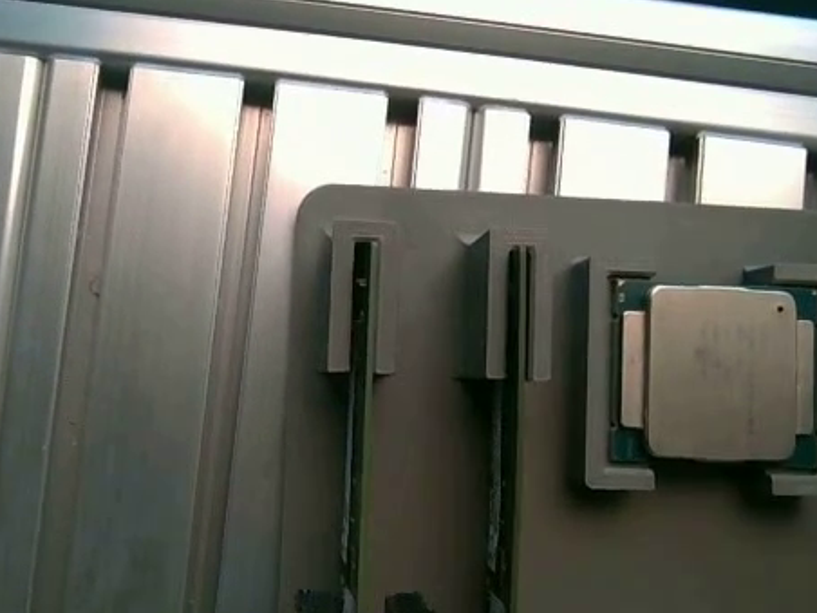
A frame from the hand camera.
Prompt: is the square silver chip at (722, 342) over 21 mm wide
Response: yes

